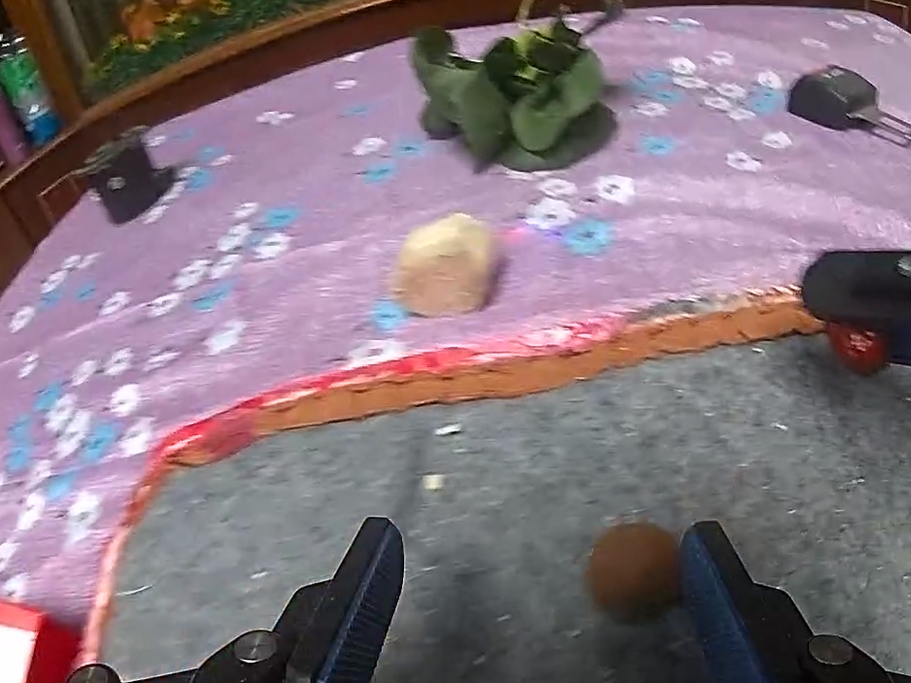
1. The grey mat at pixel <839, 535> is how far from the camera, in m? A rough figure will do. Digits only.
0.15
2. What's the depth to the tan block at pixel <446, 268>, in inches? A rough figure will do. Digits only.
9
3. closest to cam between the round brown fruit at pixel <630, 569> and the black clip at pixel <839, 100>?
round brown fruit
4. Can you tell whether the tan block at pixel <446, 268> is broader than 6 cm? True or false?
false
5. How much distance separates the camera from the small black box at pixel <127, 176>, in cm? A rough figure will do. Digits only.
37
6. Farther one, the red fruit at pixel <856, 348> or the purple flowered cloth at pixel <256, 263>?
purple flowered cloth
